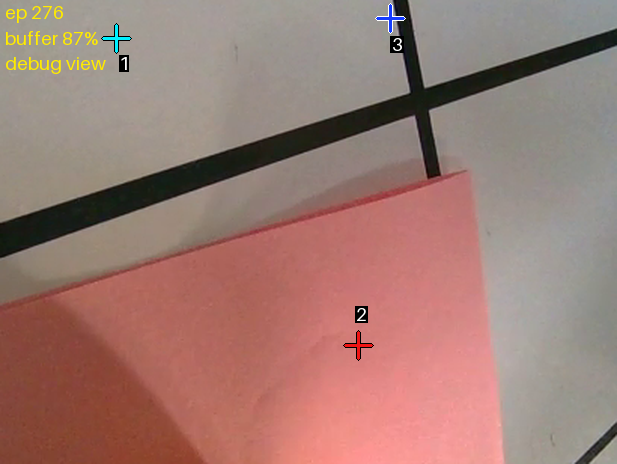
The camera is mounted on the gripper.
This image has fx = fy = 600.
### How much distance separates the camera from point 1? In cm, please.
The camera sees point 1 at a depth of 7.8 cm.

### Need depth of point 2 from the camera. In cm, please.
Along the camera's viewing axis, point 2 is 10.5 cm out.

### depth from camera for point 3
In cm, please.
In camera coordinates, point 3 has a depth of 10.9 cm.

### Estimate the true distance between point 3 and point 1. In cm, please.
The distance from point 3 to point 1 is 5.2 cm.

